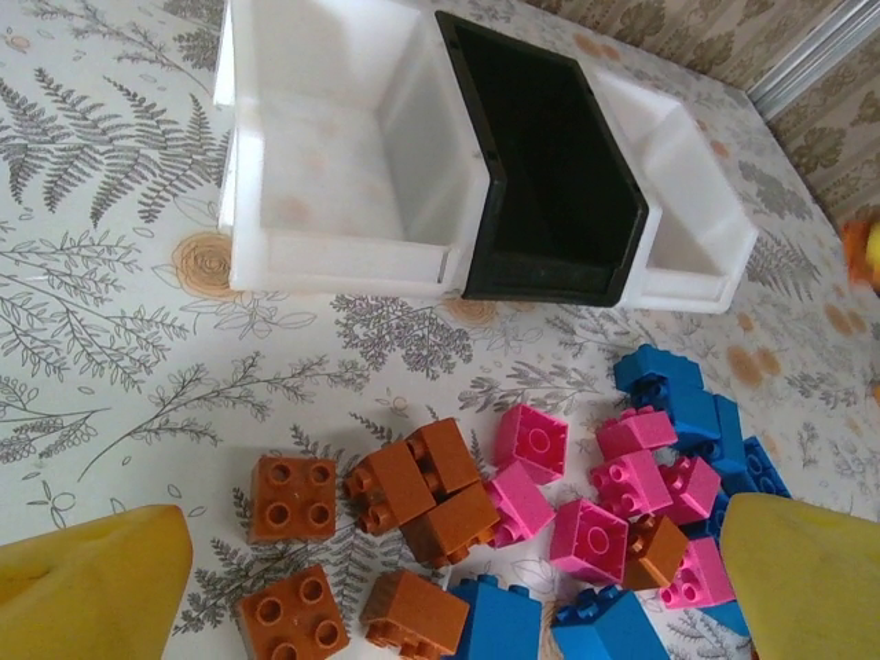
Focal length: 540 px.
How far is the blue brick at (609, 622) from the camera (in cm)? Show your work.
Physical span ≈ 4.3 cm
Edges: (554, 622), (649, 622)
Span in pixels = 649 - 554 = 95 px
Distance = focal length · physical span / span in pixels = 540 · 4.3 / 95 = 24.4 cm
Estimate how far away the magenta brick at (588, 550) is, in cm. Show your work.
Physical span ≈ 3.6 cm
Edges: (583, 580), (596, 507)
Span in pixels = √((596 - 583)² + (580 - 507)²) = 74 px
Distance = focal length · physical span / span in pixels = 540 · 3.6 / 74 = 26.3 cm
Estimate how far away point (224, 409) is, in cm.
23.8
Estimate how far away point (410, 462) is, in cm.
23.1
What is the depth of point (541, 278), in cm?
31.8
